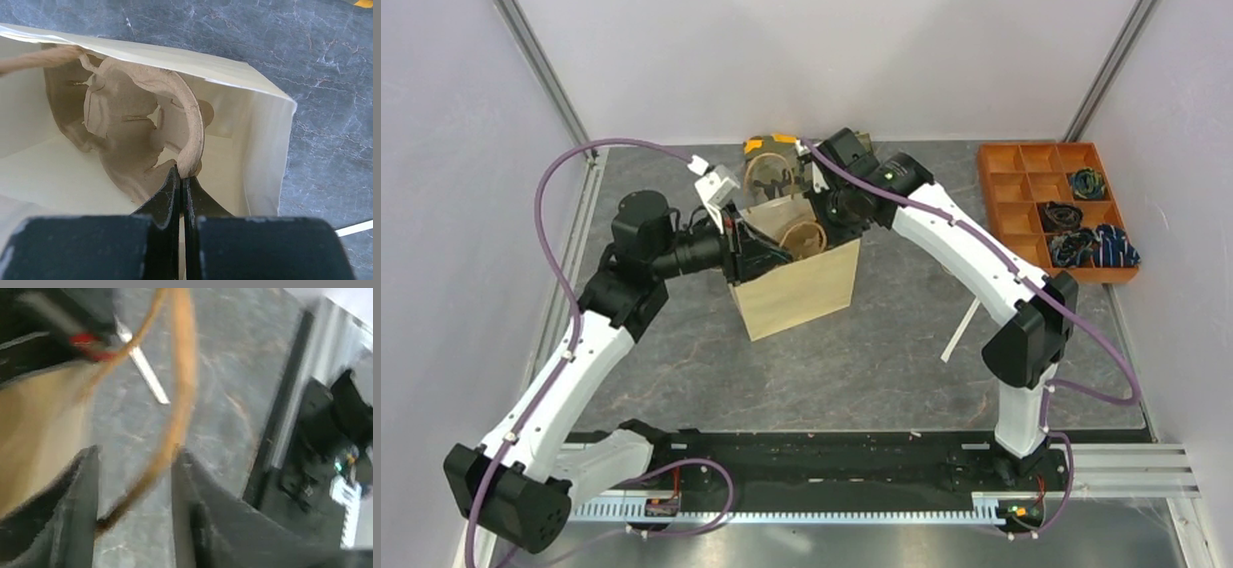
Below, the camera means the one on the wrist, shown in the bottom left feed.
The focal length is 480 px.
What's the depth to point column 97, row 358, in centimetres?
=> 20.3 centimetres
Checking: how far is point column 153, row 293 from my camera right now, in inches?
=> 25.5 inches
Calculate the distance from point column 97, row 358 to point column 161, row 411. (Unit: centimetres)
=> 36.0 centimetres
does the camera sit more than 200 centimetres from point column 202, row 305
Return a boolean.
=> False
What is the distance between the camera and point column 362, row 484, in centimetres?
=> 66.2 centimetres
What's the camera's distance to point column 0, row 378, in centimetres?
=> 23.6 centimetres
